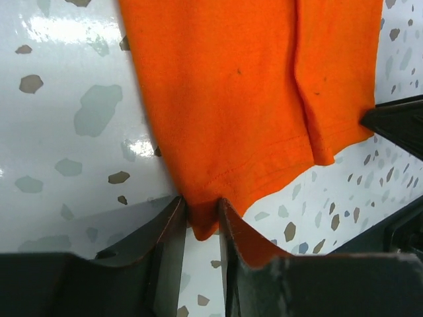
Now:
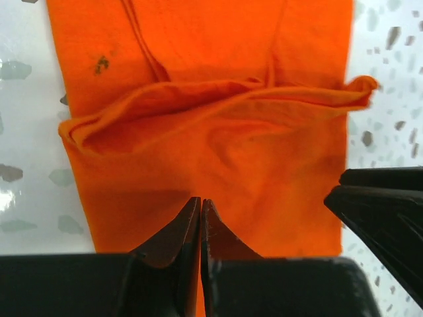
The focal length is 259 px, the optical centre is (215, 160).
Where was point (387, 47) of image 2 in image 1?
out of view
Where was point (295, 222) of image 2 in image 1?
out of view
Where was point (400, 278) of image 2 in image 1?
moved
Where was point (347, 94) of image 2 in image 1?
out of view
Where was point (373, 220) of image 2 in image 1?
moved
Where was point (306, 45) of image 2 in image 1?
out of view
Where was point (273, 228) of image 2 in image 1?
out of view
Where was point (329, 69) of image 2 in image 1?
out of view
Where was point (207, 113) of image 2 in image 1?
out of view
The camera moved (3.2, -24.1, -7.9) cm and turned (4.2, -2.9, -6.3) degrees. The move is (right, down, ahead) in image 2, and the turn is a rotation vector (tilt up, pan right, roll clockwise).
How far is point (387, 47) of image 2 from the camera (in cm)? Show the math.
Same point in image 1: out of view, so can't triangulate
Depth by eye ~ 25.2 cm
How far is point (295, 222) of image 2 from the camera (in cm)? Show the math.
Same point in image 1: out of view, so can't triangulate
Depth by eye ~ 21.3 cm
